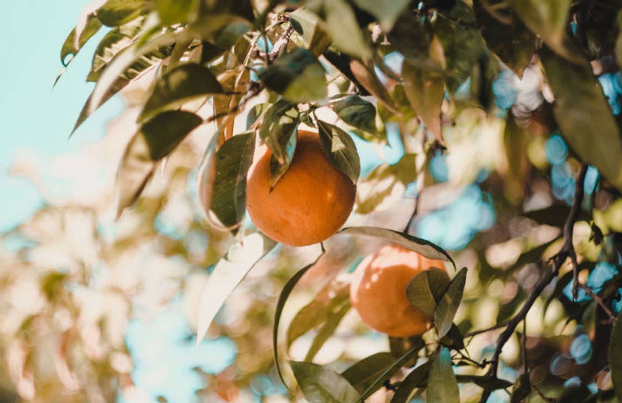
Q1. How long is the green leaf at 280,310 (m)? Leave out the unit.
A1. 0.092

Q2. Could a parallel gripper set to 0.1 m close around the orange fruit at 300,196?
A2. Yes

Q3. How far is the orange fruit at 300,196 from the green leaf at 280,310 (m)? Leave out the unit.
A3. 0.106

